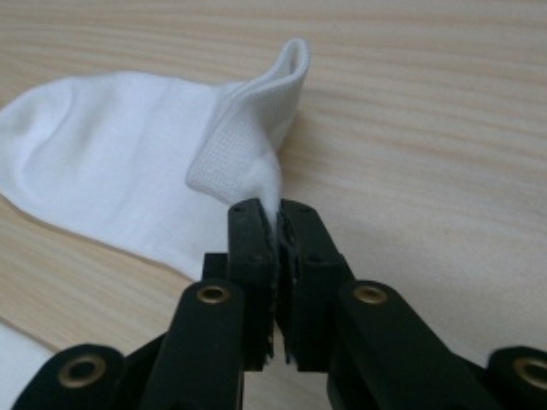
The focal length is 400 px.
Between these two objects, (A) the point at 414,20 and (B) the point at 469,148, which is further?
(A) the point at 414,20

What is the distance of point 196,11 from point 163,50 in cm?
2.7

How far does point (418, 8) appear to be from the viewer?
0.560 feet

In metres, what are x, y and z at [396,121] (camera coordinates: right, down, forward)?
(0.045, -0.031, 0.151)

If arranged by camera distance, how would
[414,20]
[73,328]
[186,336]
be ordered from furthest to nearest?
[414,20]
[73,328]
[186,336]

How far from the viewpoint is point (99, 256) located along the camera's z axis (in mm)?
150

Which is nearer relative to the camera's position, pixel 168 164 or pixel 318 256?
pixel 318 256

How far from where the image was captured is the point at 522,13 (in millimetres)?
160

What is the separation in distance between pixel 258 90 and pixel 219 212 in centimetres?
4.5

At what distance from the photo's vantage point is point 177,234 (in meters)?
0.140

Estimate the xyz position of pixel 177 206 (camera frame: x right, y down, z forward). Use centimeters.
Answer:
(-3.6, 0.1, 14.7)

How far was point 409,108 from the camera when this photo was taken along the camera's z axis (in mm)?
152

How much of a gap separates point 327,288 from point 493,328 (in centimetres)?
7.0

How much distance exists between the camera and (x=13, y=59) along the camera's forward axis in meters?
0.212

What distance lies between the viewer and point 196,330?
60 mm

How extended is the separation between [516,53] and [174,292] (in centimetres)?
15.1

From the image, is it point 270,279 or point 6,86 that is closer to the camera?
point 270,279

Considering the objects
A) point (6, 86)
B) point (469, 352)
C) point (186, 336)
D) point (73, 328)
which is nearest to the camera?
point (186, 336)

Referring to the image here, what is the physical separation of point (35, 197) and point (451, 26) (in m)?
0.188

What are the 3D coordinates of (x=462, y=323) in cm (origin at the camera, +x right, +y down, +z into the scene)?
(5.4, 3.4, 11.9)

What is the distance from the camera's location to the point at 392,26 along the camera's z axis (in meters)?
0.170

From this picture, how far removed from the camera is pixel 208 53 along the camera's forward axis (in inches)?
7.21

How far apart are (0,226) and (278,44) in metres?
0.148
